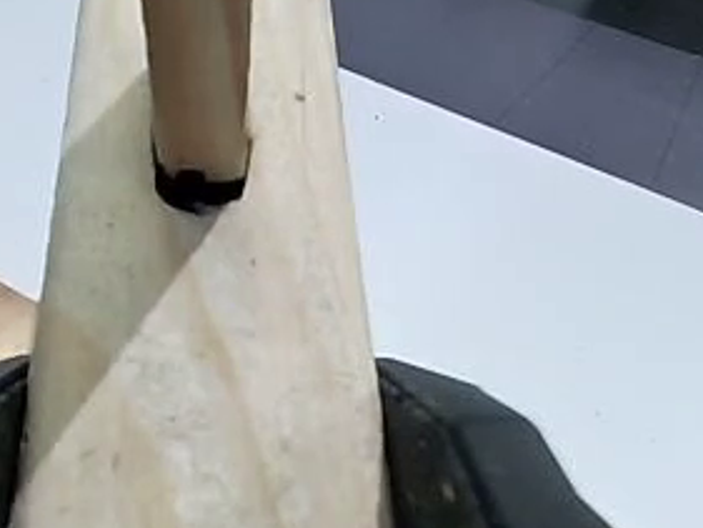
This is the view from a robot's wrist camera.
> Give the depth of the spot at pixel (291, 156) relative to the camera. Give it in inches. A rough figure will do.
4 in
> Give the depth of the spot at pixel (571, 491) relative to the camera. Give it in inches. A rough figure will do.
3 in
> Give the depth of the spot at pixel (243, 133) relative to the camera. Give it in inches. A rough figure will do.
4 in
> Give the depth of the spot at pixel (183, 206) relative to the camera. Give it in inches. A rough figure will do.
4 in
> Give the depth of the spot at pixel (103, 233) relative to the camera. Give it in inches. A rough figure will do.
4 in
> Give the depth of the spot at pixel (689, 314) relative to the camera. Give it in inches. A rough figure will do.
13 in
